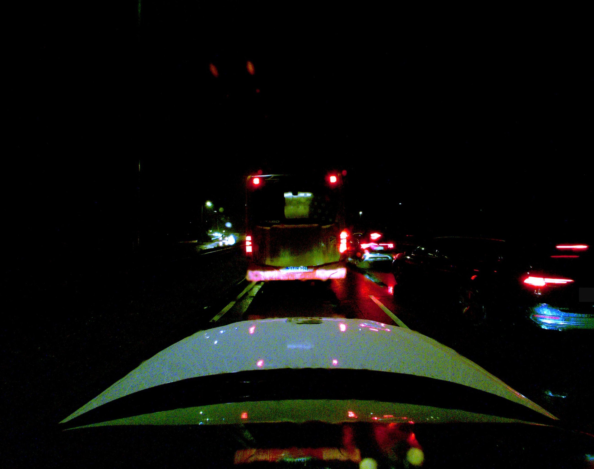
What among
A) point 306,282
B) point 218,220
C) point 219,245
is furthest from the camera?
point 218,220

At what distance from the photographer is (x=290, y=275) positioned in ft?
18.0

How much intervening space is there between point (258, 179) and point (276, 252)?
6.10ft

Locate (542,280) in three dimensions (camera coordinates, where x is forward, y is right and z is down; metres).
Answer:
(2.81, 3.05, 0.59)

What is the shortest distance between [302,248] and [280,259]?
24.1 inches

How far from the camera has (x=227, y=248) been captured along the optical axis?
37.9 ft

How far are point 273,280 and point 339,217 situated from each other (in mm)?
2239

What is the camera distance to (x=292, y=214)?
216 inches

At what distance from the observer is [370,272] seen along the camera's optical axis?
8.46 m

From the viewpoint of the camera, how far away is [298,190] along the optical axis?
5511 mm

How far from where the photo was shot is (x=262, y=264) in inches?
216

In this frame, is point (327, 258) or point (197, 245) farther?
point (197, 245)

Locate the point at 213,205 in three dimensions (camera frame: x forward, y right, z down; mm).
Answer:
(64831, -25682, -8069)

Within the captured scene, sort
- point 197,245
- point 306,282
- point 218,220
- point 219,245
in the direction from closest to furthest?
point 306,282
point 219,245
point 197,245
point 218,220

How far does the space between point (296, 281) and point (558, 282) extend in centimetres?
429

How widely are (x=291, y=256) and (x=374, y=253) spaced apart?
5747mm

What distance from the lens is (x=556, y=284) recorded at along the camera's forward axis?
110 inches

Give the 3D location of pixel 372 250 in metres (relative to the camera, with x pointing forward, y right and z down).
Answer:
(10.02, 3.22, 0.78)

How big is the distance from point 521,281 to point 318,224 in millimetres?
3688

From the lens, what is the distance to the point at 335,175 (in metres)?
5.58

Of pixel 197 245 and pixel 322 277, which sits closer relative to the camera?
pixel 322 277

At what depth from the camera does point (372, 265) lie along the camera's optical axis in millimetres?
9951
